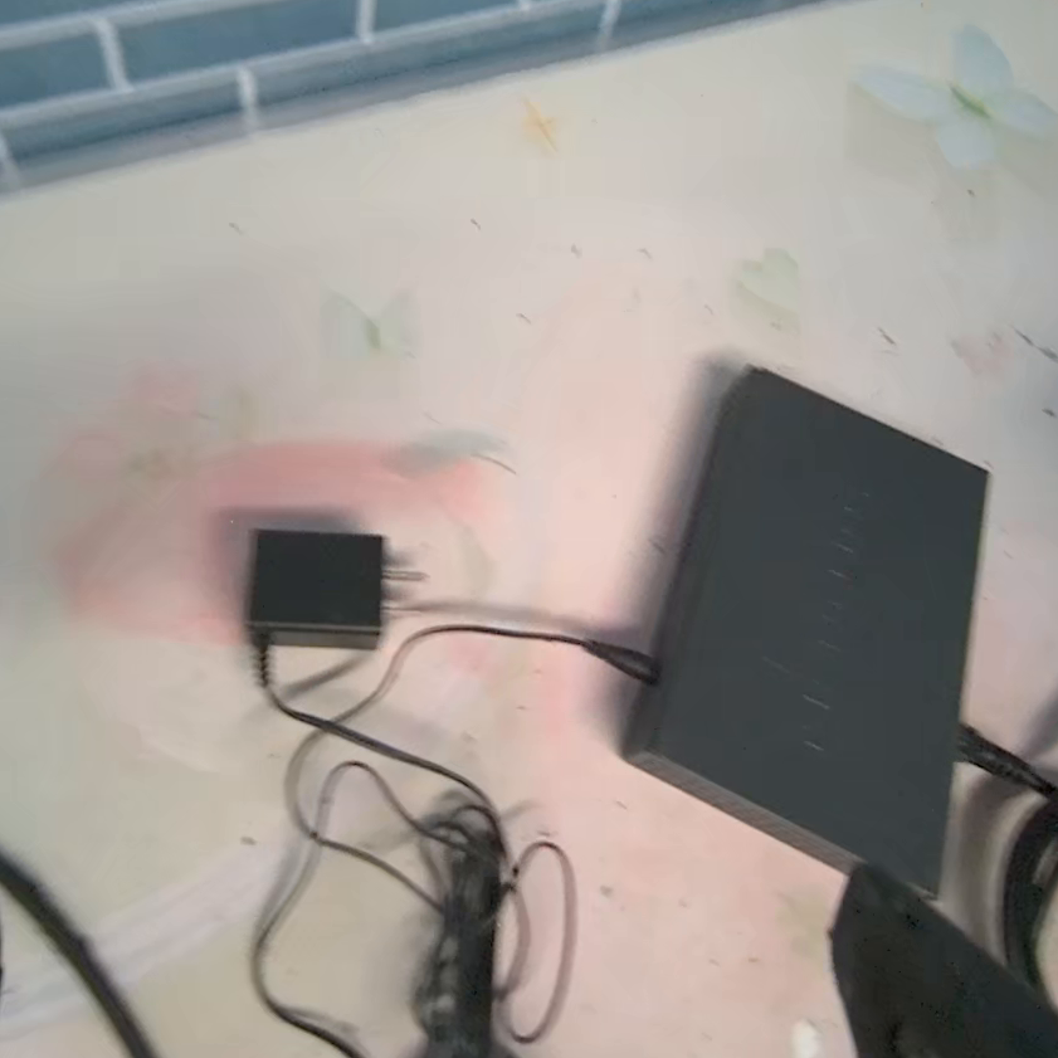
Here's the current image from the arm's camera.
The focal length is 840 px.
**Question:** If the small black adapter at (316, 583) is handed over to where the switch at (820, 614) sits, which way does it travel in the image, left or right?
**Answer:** right

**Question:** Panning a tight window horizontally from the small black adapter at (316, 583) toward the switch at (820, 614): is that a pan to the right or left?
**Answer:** right

